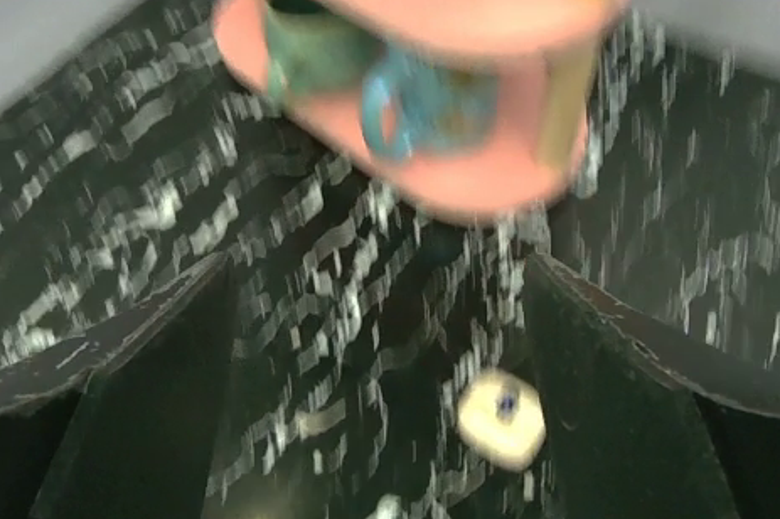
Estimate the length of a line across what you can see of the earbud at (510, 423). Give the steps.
Actual size ≈ 5.6 cm
Opposite edges: (463, 392), (541, 444)
Size in the image = sqrt((541 - 463)^2 + (444 - 392)^2) = 94 px
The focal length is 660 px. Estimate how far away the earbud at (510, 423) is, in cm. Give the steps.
Depth = focal length * actual size / size in the image = 660 * 5.6 / 94 = 39.3 cm
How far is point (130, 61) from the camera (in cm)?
68.2
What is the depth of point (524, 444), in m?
0.409
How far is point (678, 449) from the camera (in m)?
0.069
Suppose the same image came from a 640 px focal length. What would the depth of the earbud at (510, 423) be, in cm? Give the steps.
Depth = focal length * actual size / size in the image = 640 * 5.6 / 94 = 38.1 cm
